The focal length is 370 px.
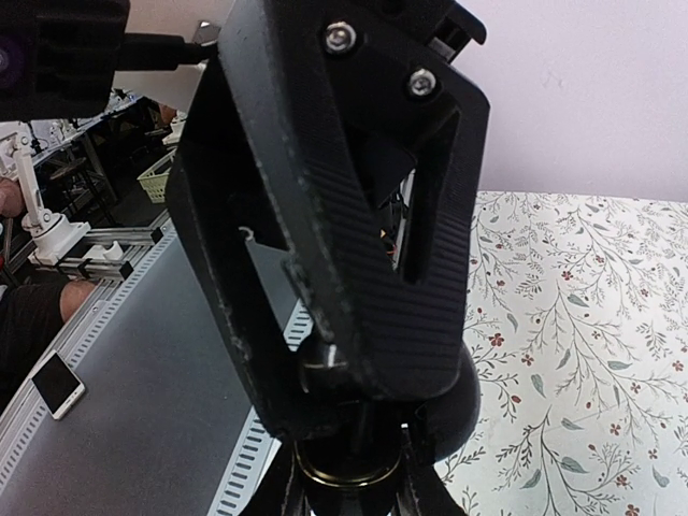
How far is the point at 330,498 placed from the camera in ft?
0.201

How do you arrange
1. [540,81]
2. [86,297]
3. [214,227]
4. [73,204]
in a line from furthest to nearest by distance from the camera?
1. [73,204]
2. [86,297]
3. [540,81]
4. [214,227]

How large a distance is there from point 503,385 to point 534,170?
487 millimetres

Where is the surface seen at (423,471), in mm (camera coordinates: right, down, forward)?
(17, 46, 69)

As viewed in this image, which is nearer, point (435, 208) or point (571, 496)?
point (435, 208)

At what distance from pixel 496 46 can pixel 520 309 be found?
1.478ft

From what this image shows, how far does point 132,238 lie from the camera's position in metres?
0.718

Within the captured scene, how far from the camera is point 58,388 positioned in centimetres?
42.2

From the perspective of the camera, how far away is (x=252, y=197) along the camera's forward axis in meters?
0.095

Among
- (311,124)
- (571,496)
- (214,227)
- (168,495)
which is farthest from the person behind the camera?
(168,495)

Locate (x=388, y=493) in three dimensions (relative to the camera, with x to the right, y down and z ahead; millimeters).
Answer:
(9, 49, 65)

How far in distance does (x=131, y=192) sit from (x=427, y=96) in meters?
3.694

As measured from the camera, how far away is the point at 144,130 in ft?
10.993

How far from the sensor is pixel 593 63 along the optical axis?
495 millimetres

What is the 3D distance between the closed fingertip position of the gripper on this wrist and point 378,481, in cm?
3.6

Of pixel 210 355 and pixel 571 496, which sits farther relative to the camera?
pixel 210 355

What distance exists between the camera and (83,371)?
454 mm

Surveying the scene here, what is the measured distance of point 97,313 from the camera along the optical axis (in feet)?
1.828

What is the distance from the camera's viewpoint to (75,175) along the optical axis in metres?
2.455

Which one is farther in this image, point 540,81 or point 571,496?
point 540,81

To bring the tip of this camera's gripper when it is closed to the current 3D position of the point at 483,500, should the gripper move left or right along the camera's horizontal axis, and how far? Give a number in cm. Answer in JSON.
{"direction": "right", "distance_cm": 12.4}

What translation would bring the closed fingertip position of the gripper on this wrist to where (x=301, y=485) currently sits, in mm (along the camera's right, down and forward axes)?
(-12, 3, -17)

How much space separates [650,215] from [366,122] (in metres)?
0.728

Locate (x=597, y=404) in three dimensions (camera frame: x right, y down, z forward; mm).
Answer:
(271, 160, 307)

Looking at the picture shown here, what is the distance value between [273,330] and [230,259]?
0.72 inches

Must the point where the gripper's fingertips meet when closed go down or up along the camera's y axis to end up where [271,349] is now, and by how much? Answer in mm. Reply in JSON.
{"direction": "up", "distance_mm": 35}

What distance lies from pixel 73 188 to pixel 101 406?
9.916 ft
